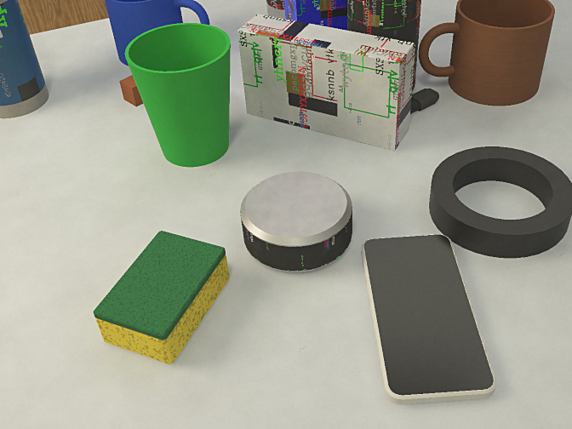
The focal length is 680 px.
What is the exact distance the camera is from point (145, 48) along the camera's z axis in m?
0.592

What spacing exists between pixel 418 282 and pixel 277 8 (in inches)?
18.01

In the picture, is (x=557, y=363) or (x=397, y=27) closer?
(x=557, y=363)

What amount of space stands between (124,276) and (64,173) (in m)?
0.190

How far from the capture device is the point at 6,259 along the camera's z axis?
53.5cm

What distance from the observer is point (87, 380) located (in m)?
0.444

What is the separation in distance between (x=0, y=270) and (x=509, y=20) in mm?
532

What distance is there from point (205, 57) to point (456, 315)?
1.051 ft

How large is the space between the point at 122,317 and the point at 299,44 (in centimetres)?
28.6

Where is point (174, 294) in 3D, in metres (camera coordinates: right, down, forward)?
(-0.074, 0.054, 0.452)

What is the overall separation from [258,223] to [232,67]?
0.301 meters

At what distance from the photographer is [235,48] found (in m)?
0.777

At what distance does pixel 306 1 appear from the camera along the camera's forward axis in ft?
2.154

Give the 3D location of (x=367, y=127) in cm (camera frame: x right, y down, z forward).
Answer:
(7.3, -7.8, 60.9)

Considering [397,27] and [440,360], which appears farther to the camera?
[397,27]

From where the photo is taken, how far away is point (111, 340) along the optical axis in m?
0.458

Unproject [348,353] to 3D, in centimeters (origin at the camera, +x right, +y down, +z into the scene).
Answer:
(4.1, 9.2, 44.7)

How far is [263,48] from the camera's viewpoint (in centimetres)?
61.1

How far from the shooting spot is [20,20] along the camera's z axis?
0.654m

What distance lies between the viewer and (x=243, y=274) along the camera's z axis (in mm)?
507
